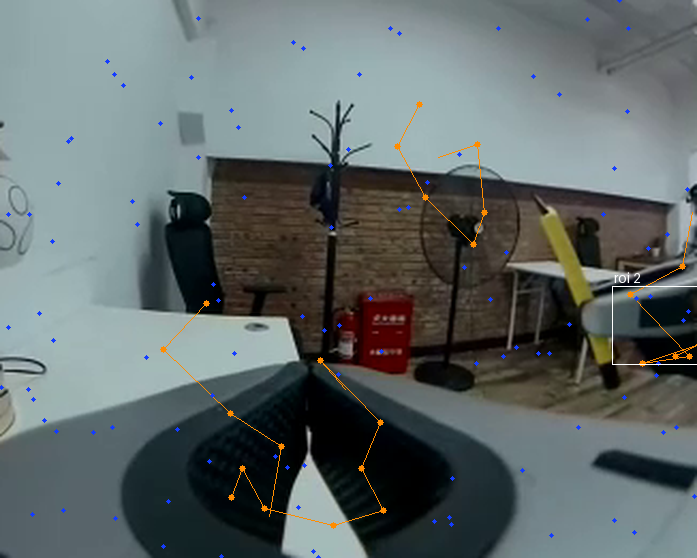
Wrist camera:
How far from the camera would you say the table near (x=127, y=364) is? From where the picture was taken, the table near (x=127, y=364) is about 0.57 meters away.
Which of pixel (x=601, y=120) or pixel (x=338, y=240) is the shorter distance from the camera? Of pixel (x=601, y=120) and pixel (x=338, y=240), the shallower in depth is pixel (x=338, y=240).
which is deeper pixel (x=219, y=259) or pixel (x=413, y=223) Measured from the camera, the farther of pixel (x=219, y=259) and pixel (x=413, y=223) is pixel (x=413, y=223).
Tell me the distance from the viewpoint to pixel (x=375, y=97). Pixel (x=375, y=97) has a depth from the camera of 2.09 meters.
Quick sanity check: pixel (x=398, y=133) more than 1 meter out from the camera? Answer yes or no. yes
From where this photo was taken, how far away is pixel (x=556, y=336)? Seen from the camera, pixel (x=556, y=336) lies at a depth of 3.12 meters.
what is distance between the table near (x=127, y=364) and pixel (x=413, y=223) The segment joining the table near (x=127, y=364) and pixel (x=413, y=223) has a length of 2.25 meters.
